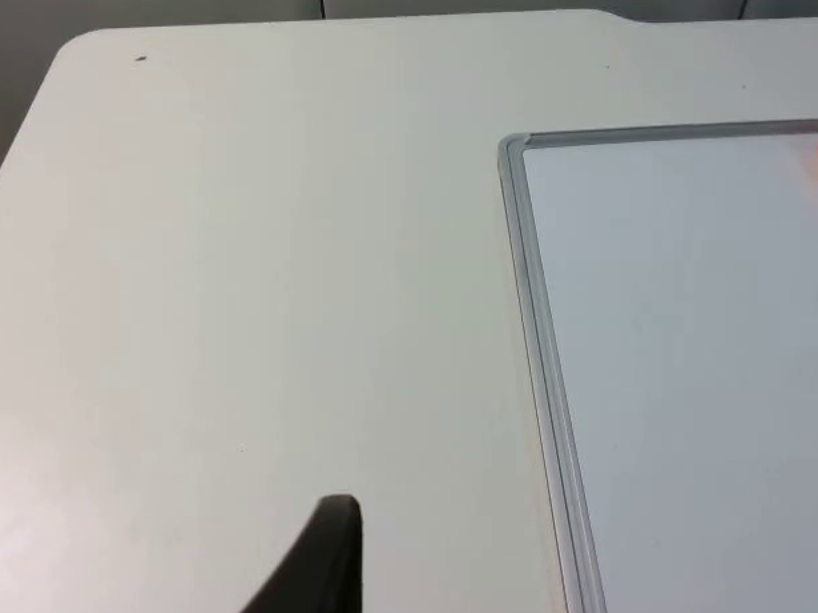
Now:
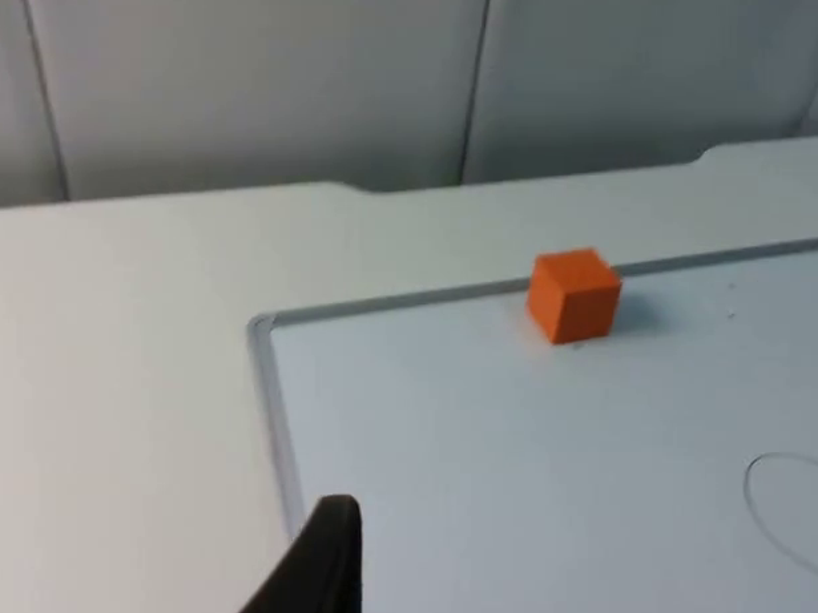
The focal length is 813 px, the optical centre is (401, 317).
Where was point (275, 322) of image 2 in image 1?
[529, 143]
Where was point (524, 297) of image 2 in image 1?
[817, 140]
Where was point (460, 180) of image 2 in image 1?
[744, 16]
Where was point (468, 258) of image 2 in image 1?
[750, 96]
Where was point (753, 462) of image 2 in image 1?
out of view
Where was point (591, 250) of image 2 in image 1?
out of view
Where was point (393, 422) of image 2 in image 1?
[649, 254]
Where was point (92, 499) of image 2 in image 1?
[347, 288]
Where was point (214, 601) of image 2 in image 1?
[456, 394]
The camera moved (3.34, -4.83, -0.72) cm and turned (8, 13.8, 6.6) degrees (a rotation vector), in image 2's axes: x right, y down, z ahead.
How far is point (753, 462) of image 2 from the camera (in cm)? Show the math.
Same point in image 1: out of view, so can't triangulate
Estimated depth: about 55.1 cm
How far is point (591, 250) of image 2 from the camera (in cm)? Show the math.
Same point in image 1: out of view, so can't triangulate
Estimated depth: about 63.2 cm
